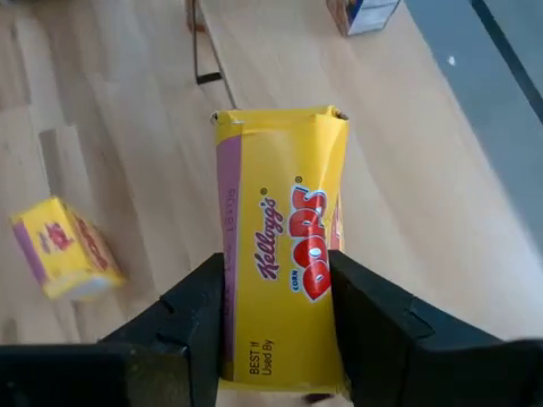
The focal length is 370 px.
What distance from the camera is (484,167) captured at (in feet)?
1.07

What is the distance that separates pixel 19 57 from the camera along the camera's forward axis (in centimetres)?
44.5

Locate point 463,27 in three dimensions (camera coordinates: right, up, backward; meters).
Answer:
(0.874, 0.806, -1.738)

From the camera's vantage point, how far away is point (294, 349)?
0.08 meters

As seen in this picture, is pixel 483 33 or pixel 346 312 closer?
pixel 346 312

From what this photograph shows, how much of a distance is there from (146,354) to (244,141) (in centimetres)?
5.7

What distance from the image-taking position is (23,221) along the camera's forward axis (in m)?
0.27

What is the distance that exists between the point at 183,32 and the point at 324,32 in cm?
24.1

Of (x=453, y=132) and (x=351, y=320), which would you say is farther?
(x=453, y=132)

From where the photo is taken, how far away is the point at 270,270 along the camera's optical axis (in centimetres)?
8.3

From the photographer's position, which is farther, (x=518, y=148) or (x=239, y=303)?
(x=518, y=148)

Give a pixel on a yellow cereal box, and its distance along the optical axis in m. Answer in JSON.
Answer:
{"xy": [278, 215], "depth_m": 0.085}

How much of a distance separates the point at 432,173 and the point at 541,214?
1518mm

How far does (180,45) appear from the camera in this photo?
1.598ft

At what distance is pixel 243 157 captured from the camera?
3.47 inches

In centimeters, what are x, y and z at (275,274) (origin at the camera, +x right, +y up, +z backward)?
(0.1, -1.6, -8.3)

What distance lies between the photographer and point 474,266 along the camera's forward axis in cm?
29.8

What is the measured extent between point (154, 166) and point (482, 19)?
192.1 centimetres
